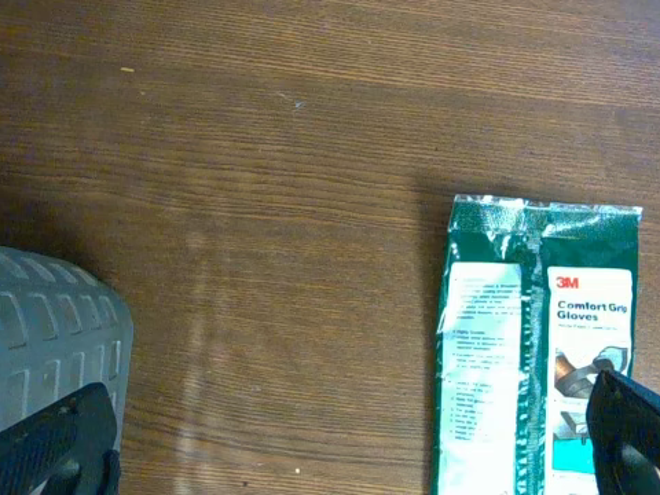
What depth would a depth sensor at the camera report for the packet at (536,314) (inches)?
11.7

The packet at (536,314), relative to the gripper: left side or right side?
right

